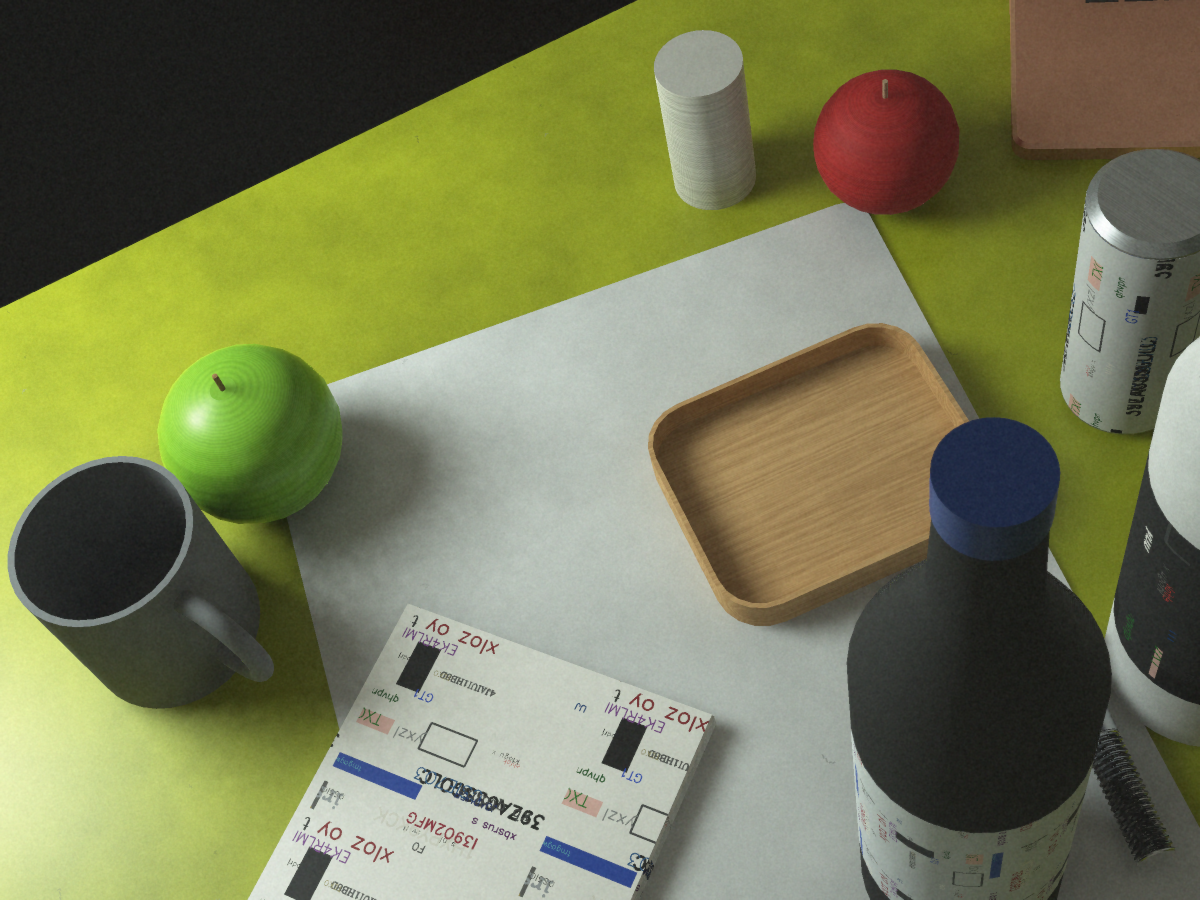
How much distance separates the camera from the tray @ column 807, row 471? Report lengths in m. Somewhere near 0.749 m.
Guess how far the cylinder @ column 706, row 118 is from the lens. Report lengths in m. Estimated at 0.782 m.
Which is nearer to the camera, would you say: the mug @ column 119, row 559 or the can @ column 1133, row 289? Going with the can.
